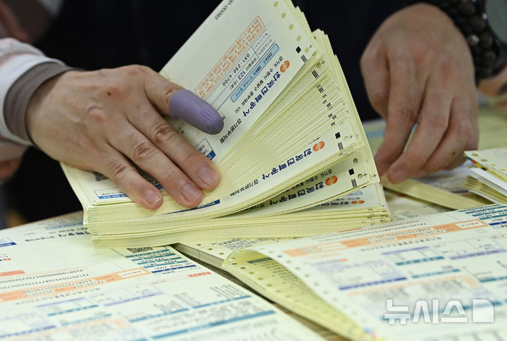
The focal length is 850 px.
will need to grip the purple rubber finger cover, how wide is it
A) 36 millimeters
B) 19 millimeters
B
